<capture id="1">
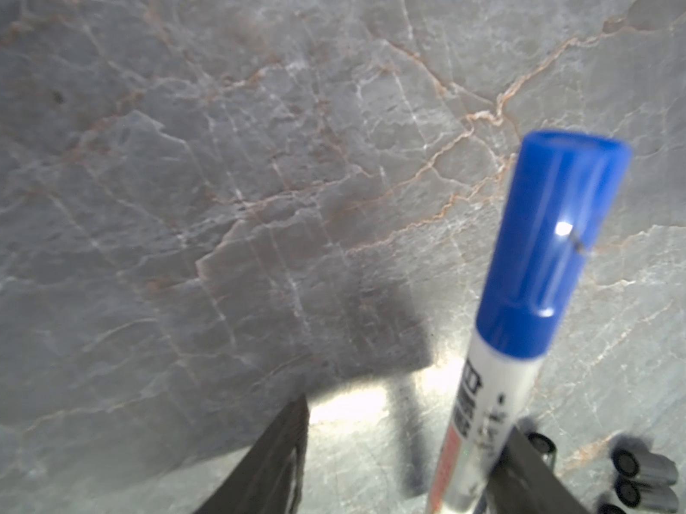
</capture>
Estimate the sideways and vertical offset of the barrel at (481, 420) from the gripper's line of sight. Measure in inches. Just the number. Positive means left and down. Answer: -0.8, -1.3
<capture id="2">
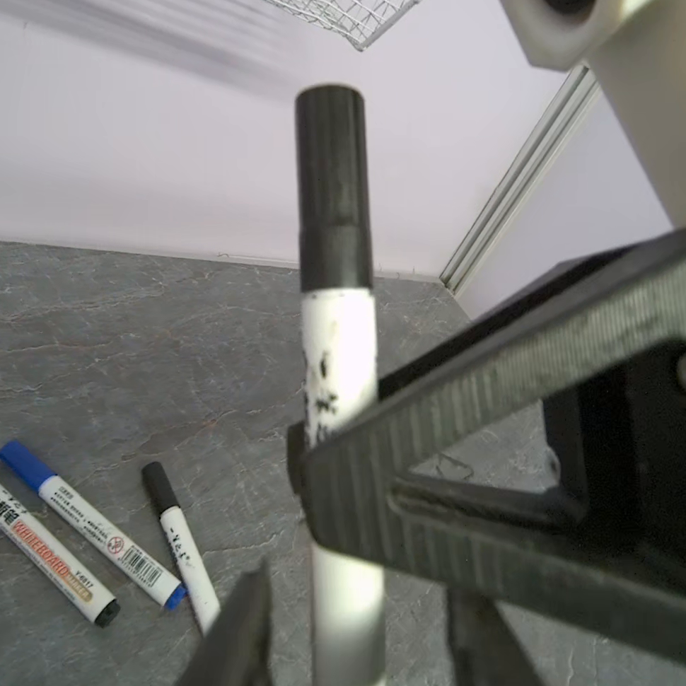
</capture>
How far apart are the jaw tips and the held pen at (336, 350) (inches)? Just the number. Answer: 1.9
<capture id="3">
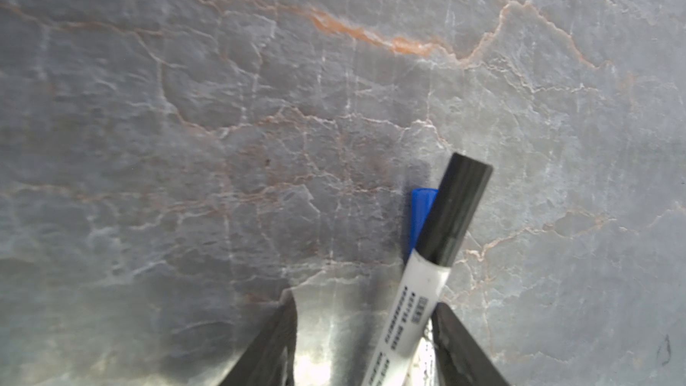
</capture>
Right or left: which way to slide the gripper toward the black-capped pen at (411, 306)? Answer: right
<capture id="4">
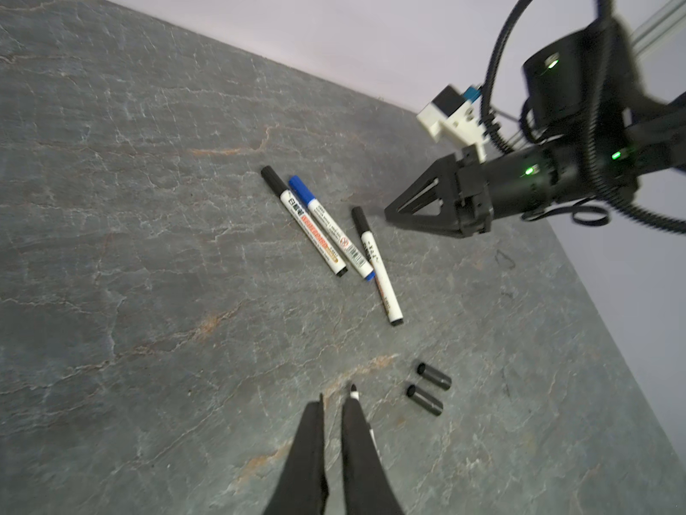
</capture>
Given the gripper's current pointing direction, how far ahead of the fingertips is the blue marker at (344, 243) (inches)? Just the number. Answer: 8.9
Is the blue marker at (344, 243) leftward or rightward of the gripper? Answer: right
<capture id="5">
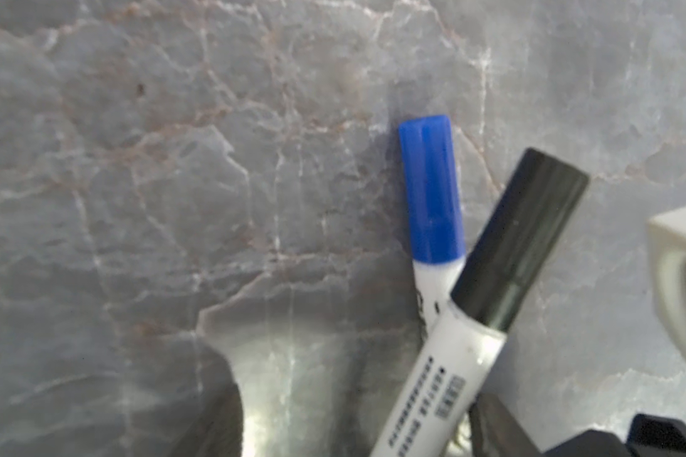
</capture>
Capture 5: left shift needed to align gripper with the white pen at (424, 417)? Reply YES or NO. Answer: NO
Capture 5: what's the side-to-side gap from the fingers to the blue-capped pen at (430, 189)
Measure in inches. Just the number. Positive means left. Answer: -0.9
